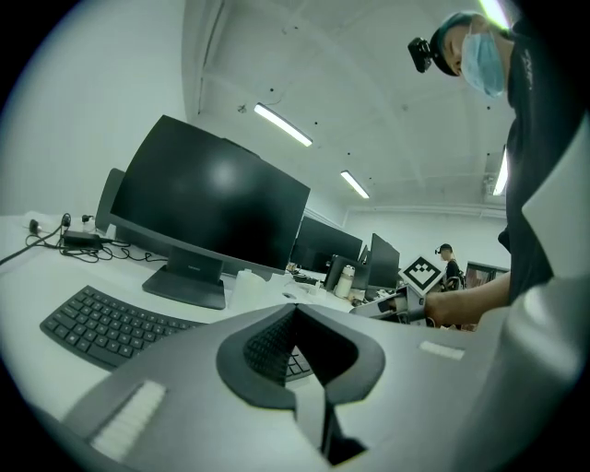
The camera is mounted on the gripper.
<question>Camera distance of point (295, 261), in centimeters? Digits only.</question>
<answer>100.7</answer>
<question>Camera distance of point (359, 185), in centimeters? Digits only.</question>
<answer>313.8</answer>
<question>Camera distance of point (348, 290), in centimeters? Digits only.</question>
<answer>80.5</answer>
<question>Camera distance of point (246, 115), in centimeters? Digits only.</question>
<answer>250.0</answer>
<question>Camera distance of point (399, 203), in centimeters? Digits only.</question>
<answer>361.9</answer>
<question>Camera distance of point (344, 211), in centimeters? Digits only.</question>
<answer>479.3</answer>
